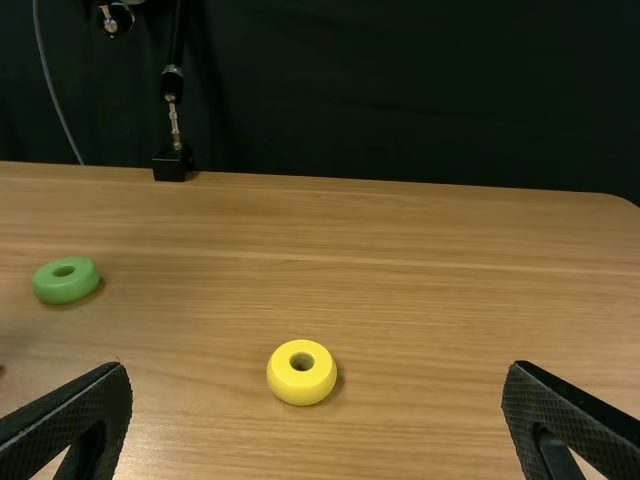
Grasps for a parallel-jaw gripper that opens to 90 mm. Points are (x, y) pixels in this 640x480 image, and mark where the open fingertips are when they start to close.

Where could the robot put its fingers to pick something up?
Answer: [[252, 378], [351, 381]]

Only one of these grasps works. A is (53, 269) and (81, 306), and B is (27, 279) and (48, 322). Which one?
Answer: A

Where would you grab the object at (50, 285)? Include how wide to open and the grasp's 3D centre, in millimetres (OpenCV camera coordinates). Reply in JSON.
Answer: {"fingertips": [[23, 300], [112, 272]], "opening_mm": 74, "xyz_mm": [-225, 41, 356]}

